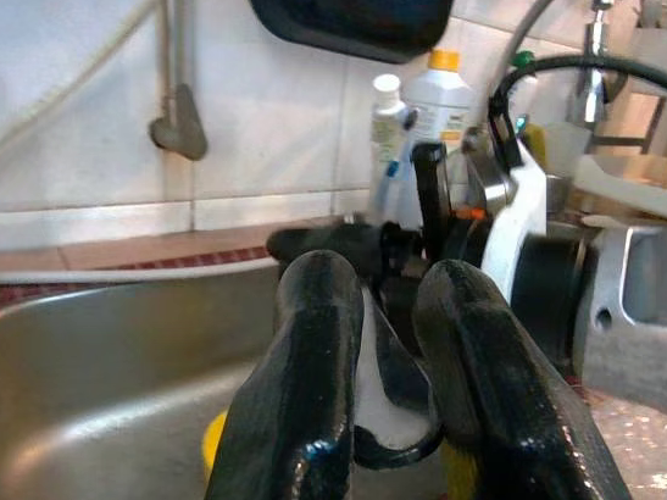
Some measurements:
Estimate the camera's range to the surface at (43, 177). Reply in plain English.
The camera is 44.5 centimeters from the surface at (43, 177).
Quick one: depth of the surface at (3, 37)? Reply in plain English.
The camera is 39.5 centimeters from the surface at (3, 37).
Who is nearer to the camera, the surface at (555, 45) or the surface at (250, 131)? Reply in plain English.
The surface at (250, 131).
How far is the surface at (140, 231) from me, looking through this camera? Reply in plain English.
51.5 centimeters from the camera.
What's nearer the camera in this picture, the surface at (70, 17) or the surface at (263, 66)? Reply in plain English.
The closer one is the surface at (70, 17).
Let me check the distance from the surface at (555, 45) to the surface at (3, 37). Reply in plain English.
Just about 75.7 centimeters.
The surface at (43, 177) from the surface at (250, 131), distance? Reply in plain English.
The distance is about 20.7 centimeters.
